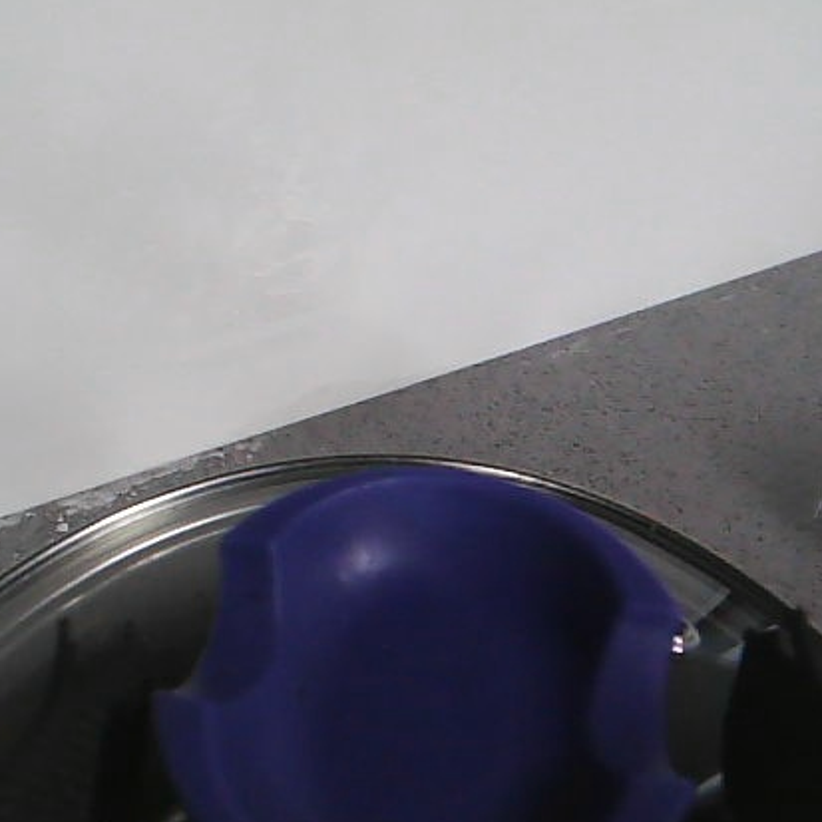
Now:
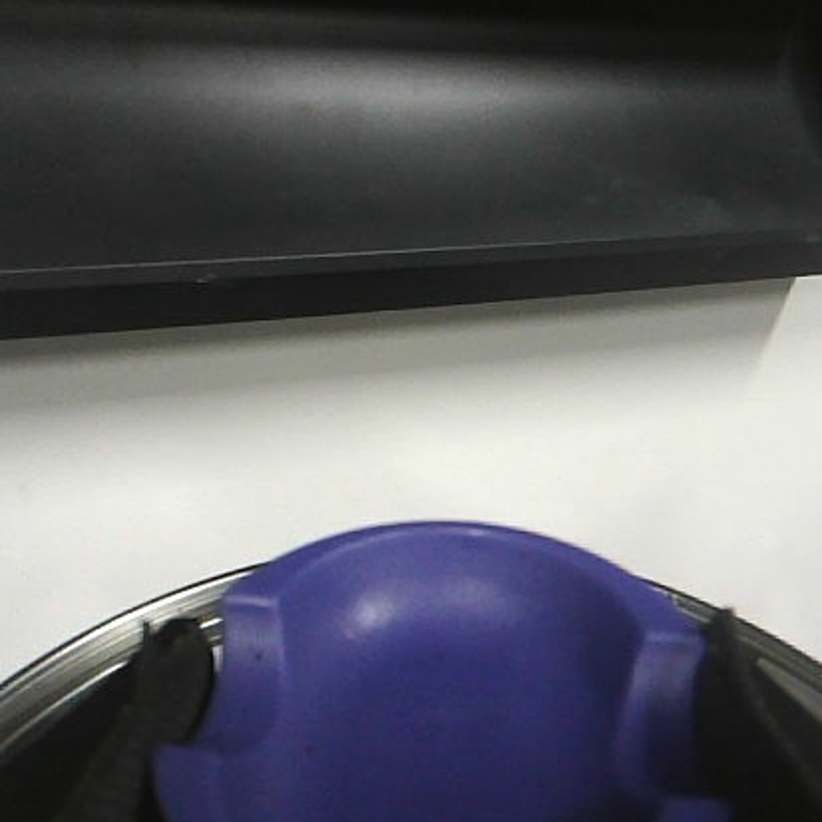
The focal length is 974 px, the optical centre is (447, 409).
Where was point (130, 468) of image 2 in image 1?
out of view
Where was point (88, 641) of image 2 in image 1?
moved
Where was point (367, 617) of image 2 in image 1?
moved
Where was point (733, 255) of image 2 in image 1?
out of view
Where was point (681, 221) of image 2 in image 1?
out of view
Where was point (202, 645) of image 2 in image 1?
on the gripper
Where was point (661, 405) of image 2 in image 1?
out of view
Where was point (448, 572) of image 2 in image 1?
moved
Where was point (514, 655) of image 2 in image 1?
moved
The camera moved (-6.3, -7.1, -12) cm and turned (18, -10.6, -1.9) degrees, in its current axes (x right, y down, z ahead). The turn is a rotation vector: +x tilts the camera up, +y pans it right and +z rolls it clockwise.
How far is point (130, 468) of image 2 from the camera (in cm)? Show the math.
In image 1: out of view, so can't triangulate
Depth by eye ~ 38.5 cm
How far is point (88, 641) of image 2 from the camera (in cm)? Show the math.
In image 1: it moved, so can't triangulate
Depth by eye ~ 15.7 cm
